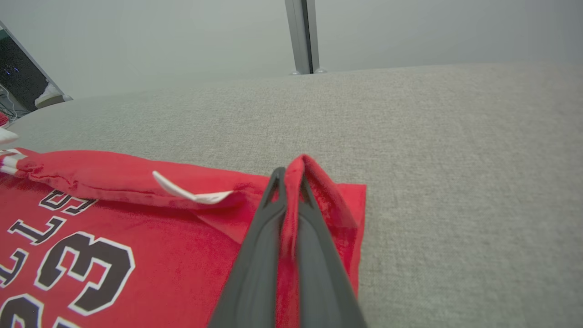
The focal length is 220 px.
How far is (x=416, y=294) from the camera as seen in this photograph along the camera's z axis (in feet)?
0.344

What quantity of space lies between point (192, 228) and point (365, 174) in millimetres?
127

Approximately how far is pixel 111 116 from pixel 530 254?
44.5cm

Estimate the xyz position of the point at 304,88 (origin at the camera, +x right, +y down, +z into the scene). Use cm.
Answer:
(1.8, -9.2, 27.8)

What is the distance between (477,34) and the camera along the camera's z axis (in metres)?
0.449

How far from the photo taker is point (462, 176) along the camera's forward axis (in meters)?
0.146

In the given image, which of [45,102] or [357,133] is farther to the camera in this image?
[45,102]

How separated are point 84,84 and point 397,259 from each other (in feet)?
3.669

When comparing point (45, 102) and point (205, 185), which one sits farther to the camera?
point (45, 102)

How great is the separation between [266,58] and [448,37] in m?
0.423

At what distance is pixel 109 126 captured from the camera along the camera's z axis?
288 millimetres

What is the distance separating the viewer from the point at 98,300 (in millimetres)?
126

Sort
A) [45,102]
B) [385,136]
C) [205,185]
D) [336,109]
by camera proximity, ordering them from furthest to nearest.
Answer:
[45,102], [336,109], [385,136], [205,185]

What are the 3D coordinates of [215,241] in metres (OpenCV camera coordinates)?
(-0.049, 0.052, 0.143)

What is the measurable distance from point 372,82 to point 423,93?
0.198 feet

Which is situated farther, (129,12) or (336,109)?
(129,12)

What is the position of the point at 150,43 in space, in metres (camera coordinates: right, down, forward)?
(-0.400, -0.336, 0.621)

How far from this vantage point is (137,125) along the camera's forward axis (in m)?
0.274

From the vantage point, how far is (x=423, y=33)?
471mm

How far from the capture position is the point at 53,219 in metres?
0.176

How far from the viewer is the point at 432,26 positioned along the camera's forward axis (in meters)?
0.458

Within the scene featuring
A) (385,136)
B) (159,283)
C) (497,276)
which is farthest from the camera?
(385,136)
